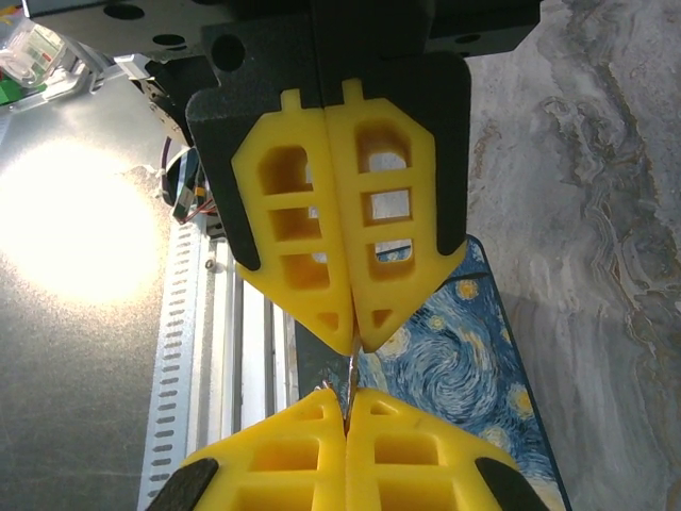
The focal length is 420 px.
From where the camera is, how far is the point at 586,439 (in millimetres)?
261

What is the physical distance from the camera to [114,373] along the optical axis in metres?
0.387

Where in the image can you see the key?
(352, 367)

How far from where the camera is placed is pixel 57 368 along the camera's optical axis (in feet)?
1.341

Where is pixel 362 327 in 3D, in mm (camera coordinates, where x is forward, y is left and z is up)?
(100, -5, -17)

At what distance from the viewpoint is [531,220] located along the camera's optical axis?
1.114 ft

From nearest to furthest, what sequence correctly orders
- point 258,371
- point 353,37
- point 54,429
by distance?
point 353,37, point 258,371, point 54,429

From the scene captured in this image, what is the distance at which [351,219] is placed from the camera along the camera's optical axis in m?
0.086

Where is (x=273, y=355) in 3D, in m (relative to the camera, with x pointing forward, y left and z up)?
(0.349, 0.057, -0.083)

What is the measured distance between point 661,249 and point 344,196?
319 mm

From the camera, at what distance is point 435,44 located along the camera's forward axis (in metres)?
0.108

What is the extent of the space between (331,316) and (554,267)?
0.271 meters

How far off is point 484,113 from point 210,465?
415 millimetres

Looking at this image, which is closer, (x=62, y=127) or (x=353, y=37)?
(x=353, y=37)

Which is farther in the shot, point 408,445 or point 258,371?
point 258,371

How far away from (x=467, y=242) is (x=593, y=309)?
0.115 m

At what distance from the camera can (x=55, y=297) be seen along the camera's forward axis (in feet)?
1.497

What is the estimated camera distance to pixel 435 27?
0.104m
